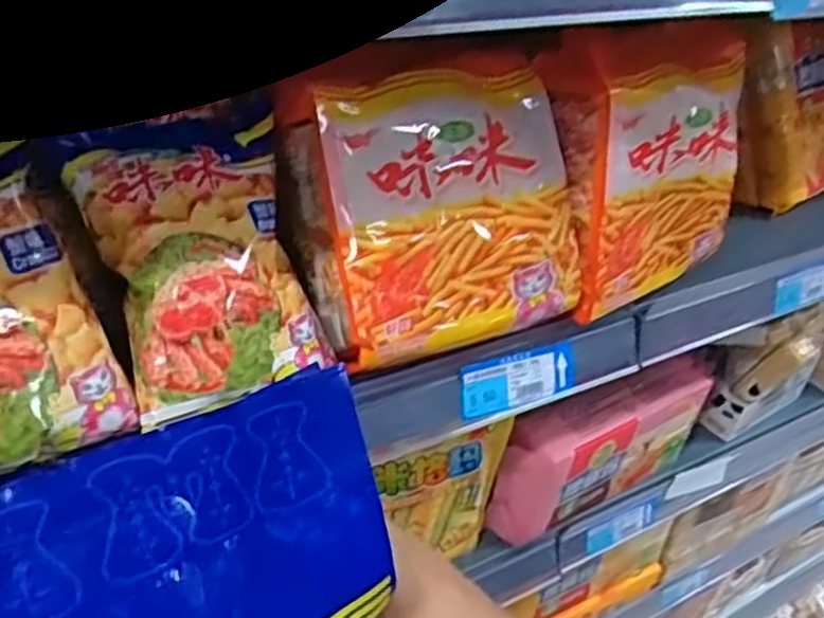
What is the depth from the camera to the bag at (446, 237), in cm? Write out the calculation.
Opposite edges: (424, 69), (470, 344)
True span across the view ≈ 18.5 cm
Apparent span = √((470 - 424)² + (344 - 69)²) = 279 px
Focal length ≈ 800 px
Distance = focal length · true span / apparent span = 800 · 18.5 / 279 = 53.0 cm
